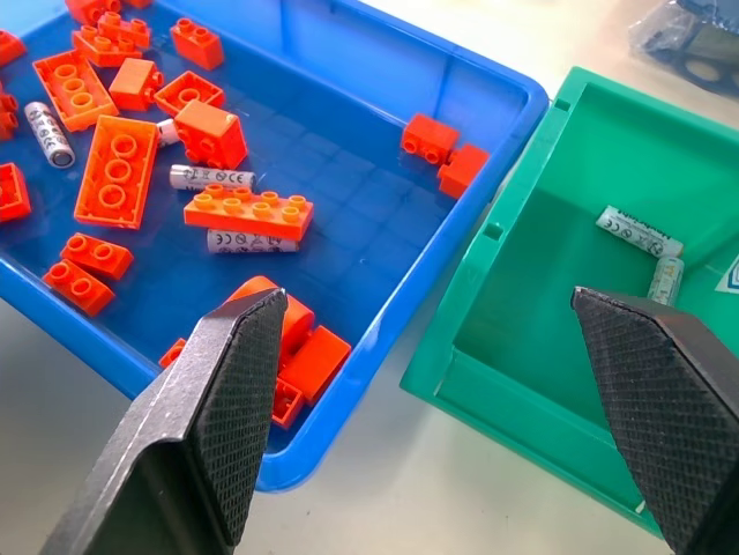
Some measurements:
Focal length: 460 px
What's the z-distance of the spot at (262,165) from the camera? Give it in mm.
It's about 272 mm away.

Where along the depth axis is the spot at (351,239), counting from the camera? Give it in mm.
252 mm or so.

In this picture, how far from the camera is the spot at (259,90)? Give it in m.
Maybe 0.301 m.

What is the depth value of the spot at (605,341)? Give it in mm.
Depth: 88 mm.

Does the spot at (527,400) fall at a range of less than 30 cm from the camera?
yes

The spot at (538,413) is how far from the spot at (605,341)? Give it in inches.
That's roughly 3.2 in.

